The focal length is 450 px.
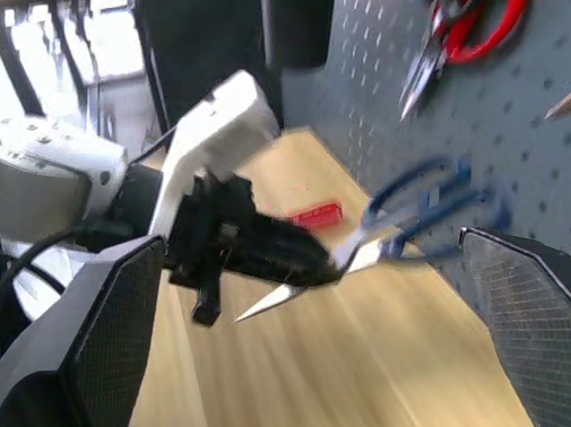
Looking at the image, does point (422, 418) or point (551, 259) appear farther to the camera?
point (422, 418)

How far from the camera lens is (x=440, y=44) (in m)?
0.315

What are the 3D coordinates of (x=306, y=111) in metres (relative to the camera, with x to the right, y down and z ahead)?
(0.030, -0.147, 0.638)

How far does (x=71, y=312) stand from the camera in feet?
0.227

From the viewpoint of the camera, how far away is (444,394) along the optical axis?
32.3 cm

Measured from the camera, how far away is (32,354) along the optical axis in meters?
0.062

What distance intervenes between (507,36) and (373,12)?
0.159 metres

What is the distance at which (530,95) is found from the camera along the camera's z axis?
269 millimetres

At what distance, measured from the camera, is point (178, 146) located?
0.717ft

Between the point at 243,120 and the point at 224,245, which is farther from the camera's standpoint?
the point at 224,245

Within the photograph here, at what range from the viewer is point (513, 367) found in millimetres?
87

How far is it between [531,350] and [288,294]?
22.0 centimetres

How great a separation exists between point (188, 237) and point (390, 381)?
0.664 feet

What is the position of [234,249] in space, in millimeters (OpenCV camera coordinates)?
(-28, 19, 243)

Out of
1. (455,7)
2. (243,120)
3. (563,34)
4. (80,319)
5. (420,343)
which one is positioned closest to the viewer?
(80,319)

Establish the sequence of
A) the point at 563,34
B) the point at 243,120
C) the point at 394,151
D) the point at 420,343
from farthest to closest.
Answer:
the point at 394,151
the point at 420,343
the point at 563,34
the point at 243,120

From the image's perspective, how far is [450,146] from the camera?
0.352 metres

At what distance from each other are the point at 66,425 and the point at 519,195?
0.303m

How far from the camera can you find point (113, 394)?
0.073 m

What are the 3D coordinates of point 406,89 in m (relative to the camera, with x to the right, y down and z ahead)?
(0.103, -0.106, 0.383)

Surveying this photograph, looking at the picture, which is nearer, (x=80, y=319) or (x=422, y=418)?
(x=80, y=319)

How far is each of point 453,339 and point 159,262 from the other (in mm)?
315
